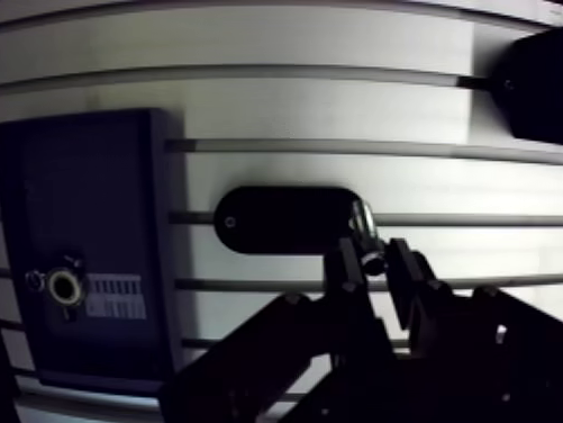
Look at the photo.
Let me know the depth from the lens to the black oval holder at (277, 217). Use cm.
28.0
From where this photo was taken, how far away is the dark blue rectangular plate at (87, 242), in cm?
29.4
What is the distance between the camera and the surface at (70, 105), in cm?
27.8
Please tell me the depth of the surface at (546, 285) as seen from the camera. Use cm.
30.7
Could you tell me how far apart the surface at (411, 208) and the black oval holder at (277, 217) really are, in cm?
9.5
